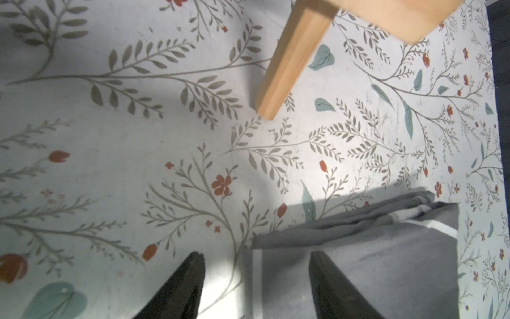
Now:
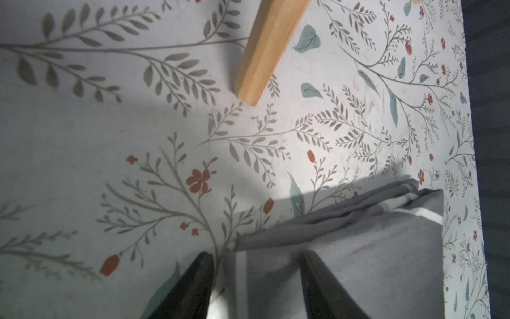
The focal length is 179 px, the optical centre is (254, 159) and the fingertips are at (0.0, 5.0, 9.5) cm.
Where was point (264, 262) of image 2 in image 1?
[277, 260]
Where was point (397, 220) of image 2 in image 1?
[407, 230]
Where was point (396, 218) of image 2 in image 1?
[406, 228]
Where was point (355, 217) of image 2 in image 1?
[365, 225]
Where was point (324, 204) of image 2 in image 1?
[334, 211]
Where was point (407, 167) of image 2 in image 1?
[422, 179]
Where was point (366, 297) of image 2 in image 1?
[374, 302]
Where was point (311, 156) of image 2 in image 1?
[323, 166]
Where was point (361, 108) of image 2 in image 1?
[374, 120]
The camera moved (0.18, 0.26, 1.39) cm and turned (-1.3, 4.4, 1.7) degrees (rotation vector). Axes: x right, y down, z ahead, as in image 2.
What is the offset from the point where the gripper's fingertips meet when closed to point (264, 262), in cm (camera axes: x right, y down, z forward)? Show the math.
In image 1: (277, 260)
Lens distortion: small
Corrected for the turn = (277, 260) rotated by (1.3, -4.4, -1.7) degrees = (266, 253)
Parallax in y = 253 - 262 = -9 px, too small to triangulate
Estimated depth ~ 9.6 cm
Right of the camera ~ 0.5 cm
Down from the camera ~ 5.2 cm
Offset = (right, down, depth) - fingertips = (0.5, 5.2, 9.6) - (0.0, 5.0, 9.5) = (0.5, 0.2, 0.1) cm
Would the fingertips close on that exact spot? yes
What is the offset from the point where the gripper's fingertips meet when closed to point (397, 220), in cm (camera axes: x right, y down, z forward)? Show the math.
In image 1: (407, 230)
Lens distortion: small
Corrected for the turn = (407, 230) rotated by (1.3, -4.4, -1.7) degrees = (385, 217)
Parallax in x = 385 - 397 = -12 px
Pixels from centre = 385 - 254 = 131 px
Depth = (focal length * move right - pixels from centre * move ahead) / parallax = (179 * 0.18 - 131 * 1.39) / (-12) = (32.22 - 182.09) / (-12) = -149.87 / (-12) = 12.5 cm
Right of the camera ~ 10.0 cm
Down from the camera ~ 4.0 cm
Offset = (right, down, depth) - fingertips = (10.0, 4.0, 12.5) - (0.0, 5.0, 9.5) = (10.0, -1.0, 3.0) cm
Would the fingertips close on that exact spot? no
